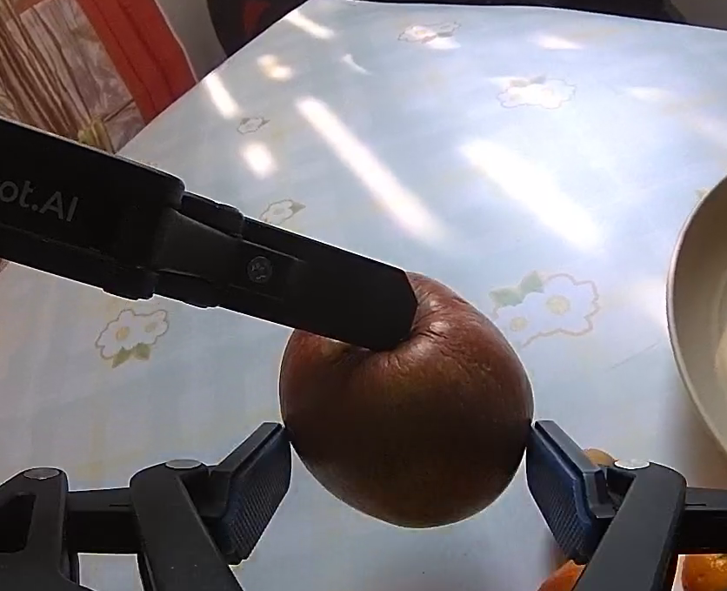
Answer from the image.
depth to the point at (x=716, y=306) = 21 centimeters.
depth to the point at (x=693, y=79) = 33 centimeters.
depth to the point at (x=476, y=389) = 12 centimeters.
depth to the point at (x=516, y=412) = 13 centimeters.
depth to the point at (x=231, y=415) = 26 centimeters.
